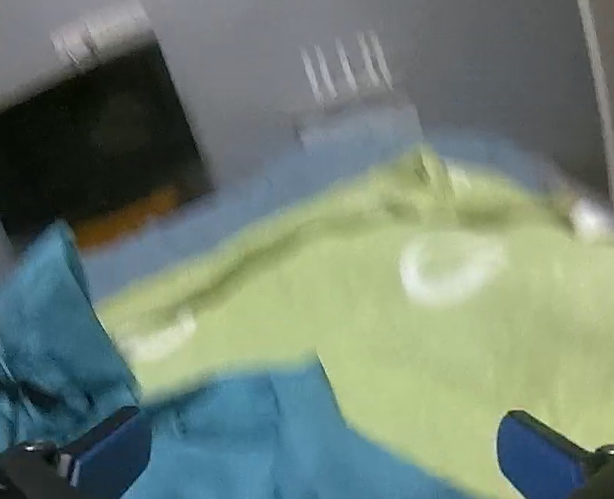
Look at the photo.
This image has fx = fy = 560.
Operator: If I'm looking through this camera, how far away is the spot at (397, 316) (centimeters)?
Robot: 48.8cm.
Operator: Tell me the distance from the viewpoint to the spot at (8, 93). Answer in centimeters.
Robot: 185.2cm.
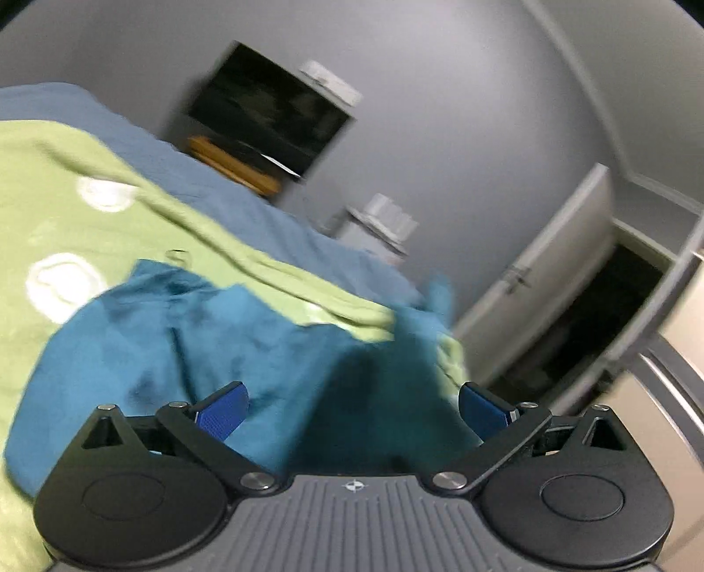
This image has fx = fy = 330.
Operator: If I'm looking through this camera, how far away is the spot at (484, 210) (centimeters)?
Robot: 210.0cm.
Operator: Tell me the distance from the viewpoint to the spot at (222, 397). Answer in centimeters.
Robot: 11.6cm.
